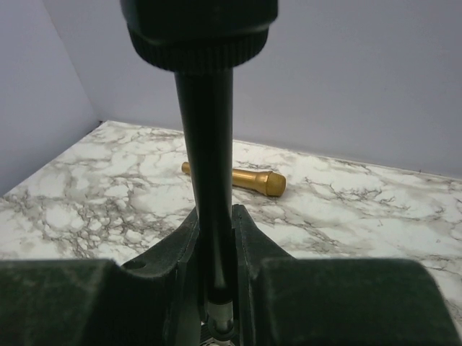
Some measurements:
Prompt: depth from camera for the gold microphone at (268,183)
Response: Roughly 21.3 inches from the viewpoint.

